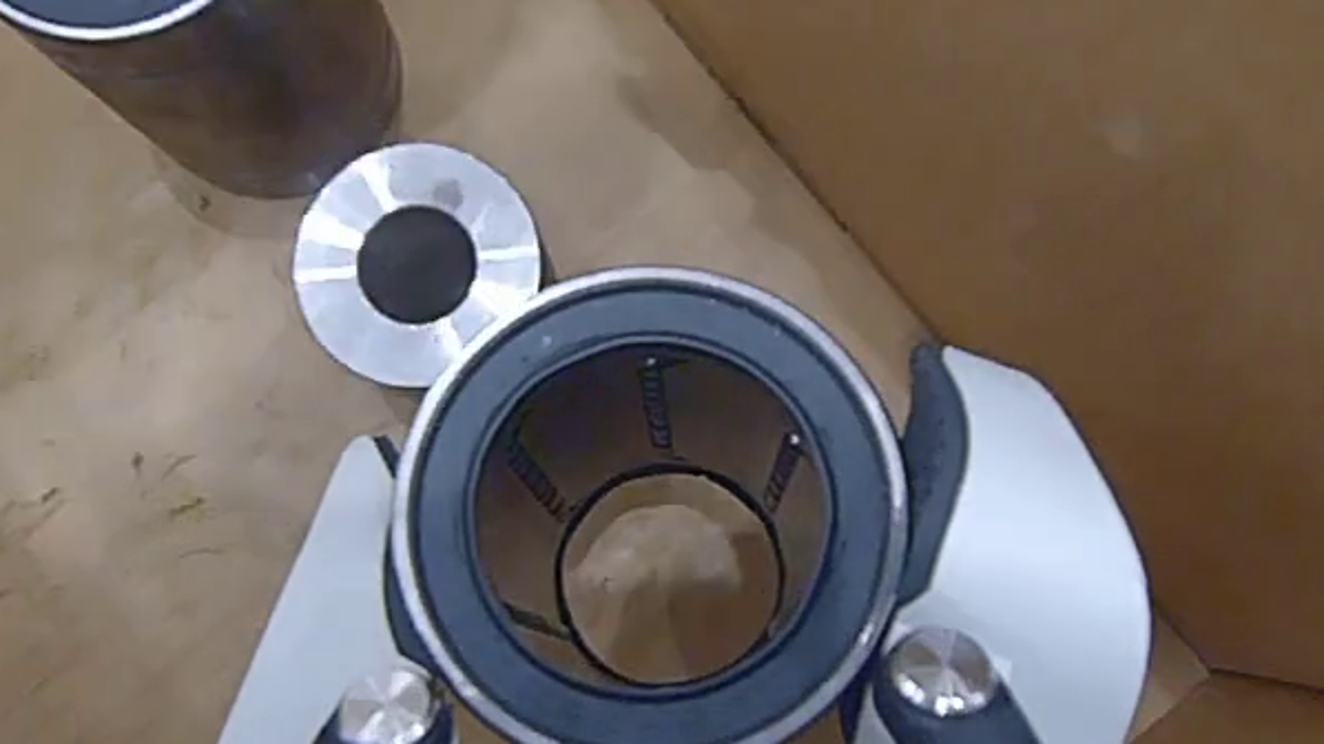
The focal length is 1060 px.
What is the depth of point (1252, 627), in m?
0.178
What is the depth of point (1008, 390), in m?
0.109
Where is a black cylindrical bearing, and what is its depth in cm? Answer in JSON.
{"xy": [625, 386], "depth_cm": 11.1}
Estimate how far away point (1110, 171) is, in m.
0.124
